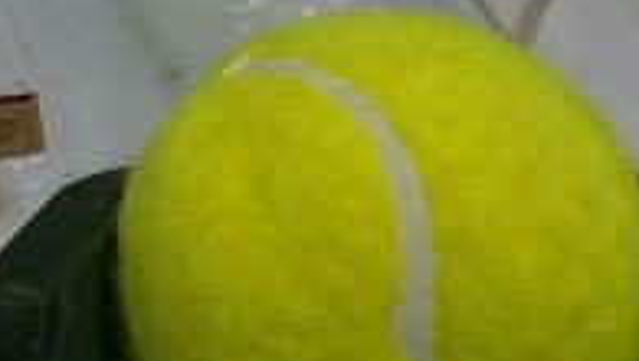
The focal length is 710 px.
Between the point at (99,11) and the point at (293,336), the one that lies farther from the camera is the point at (99,11).
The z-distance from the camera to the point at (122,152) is 27.4 centimetres.
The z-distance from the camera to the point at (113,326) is 8.2 centimetres.
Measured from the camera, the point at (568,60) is 33.9 centimetres away.
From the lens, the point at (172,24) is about 31.0 centimetres away.
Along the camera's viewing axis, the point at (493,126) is 7.0 centimetres out.
